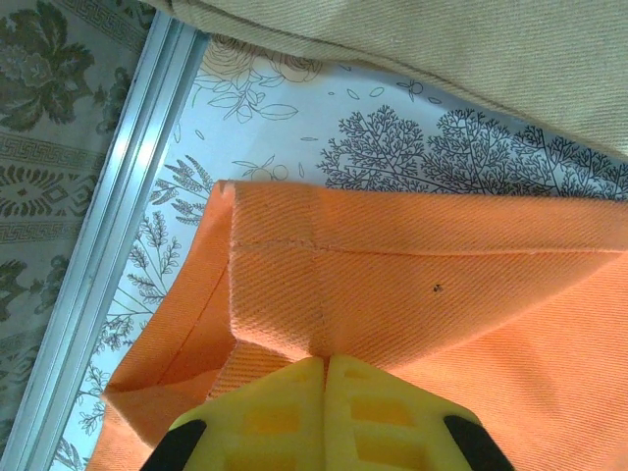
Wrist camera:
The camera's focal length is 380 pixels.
### Say the depth of the spot at pixel (x=128, y=442). Use cm.
It's 22.7 cm away.

### Say the depth of the spot at pixel (x=49, y=33). Use cm.
It's 20.2 cm away.

### Say the depth of the spot at pixel (x=239, y=333). Use cm.
It's 10.1 cm away.

### Say the depth of the spot at pixel (x=539, y=342). Use cm.
It's 18.4 cm away.

### Say the depth of the spot at pixel (x=229, y=410). Use cm.
It's 6.7 cm away.

### Say the depth of the spot at pixel (x=452, y=319). Use cm.
It's 11.4 cm away.

### Please estimate how far the spot at pixel (x=239, y=333) lies from the spot at pixel (x=128, y=442). Use cm.
Roughly 18.5 cm.

